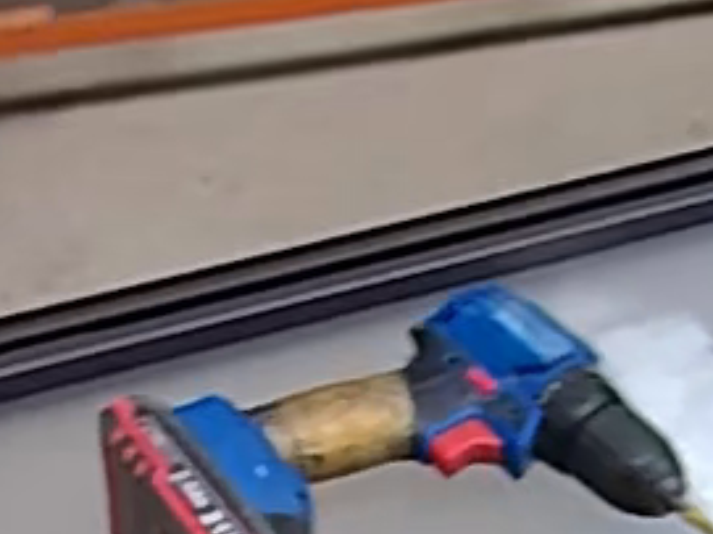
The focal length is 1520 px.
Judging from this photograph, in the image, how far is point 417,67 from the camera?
2474mm

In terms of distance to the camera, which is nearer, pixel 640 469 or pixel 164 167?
pixel 640 469

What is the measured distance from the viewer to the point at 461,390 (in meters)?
0.684

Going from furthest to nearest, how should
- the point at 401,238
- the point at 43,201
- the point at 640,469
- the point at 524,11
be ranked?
the point at 524,11
the point at 43,201
the point at 401,238
the point at 640,469

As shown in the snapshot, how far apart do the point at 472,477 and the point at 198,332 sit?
16.3 centimetres

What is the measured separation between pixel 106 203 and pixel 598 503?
67.53 inches

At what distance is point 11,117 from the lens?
95.03 inches

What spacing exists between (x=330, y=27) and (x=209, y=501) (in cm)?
190.9

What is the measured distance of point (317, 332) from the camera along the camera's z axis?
2.578 feet

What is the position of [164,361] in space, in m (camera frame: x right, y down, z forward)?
(-0.097, 0.048, 0.765)

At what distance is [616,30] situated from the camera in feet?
8.536

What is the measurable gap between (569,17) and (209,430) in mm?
2064

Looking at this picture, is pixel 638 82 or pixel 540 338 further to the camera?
pixel 638 82

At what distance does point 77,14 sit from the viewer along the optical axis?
228.9 centimetres

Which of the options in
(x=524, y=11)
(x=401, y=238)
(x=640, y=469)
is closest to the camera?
(x=640, y=469)

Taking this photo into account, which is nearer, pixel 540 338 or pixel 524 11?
pixel 540 338

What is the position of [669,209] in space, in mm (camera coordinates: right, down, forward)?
(171, -31, 836)

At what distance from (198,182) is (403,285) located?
153.6cm

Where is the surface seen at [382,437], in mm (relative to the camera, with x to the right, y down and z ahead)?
(12, 75, 664)

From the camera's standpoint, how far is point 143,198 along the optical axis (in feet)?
7.613

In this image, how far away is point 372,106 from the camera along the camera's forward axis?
95.55 inches

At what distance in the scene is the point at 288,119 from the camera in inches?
95.03

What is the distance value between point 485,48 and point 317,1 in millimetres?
328
